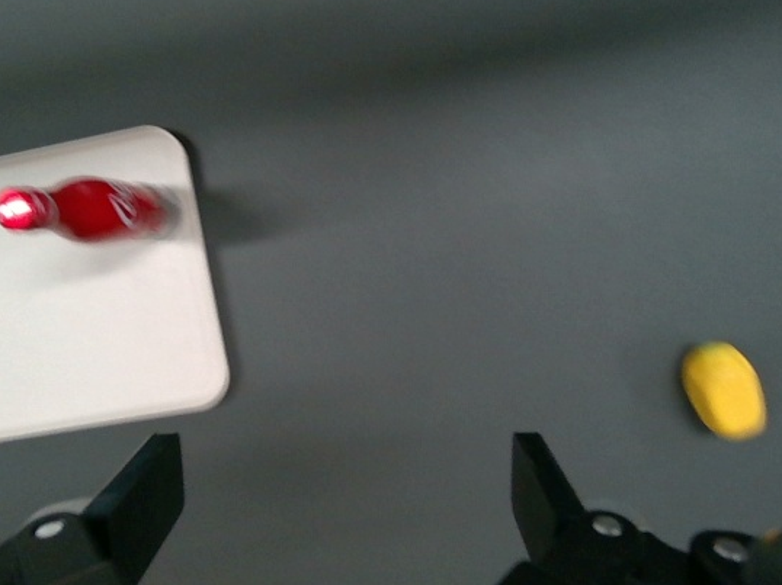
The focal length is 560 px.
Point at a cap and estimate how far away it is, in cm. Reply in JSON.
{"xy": [22, 208], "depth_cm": 35.3}
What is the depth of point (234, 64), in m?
0.508
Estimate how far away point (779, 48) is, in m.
0.485
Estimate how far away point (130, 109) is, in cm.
51.6
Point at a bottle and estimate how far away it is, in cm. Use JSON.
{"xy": [86, 208], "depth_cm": 39.5}
